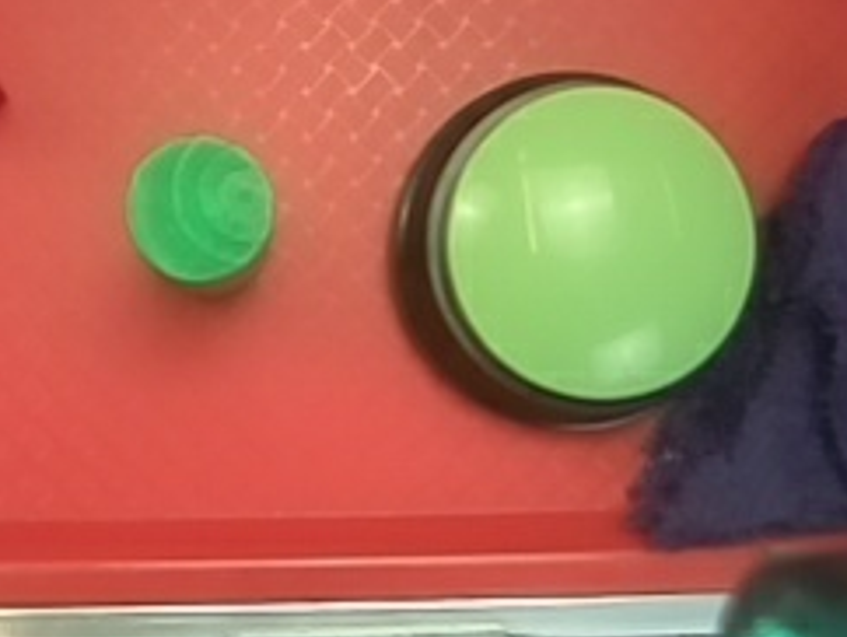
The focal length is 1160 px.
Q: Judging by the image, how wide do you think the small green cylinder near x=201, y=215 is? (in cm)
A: 3.0 centimeters or so.
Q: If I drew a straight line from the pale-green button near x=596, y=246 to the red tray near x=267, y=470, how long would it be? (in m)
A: It comes to 0.098 meters.
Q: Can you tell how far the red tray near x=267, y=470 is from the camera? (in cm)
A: Roughly 29.1 centimeters from the viewpoint.
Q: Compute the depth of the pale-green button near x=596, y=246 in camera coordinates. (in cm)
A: The camera is 25.6 centimeters from the pale-green button near x=596, y=246.
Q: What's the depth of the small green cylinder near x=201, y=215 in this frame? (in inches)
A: About 9.3 inches from the camera.
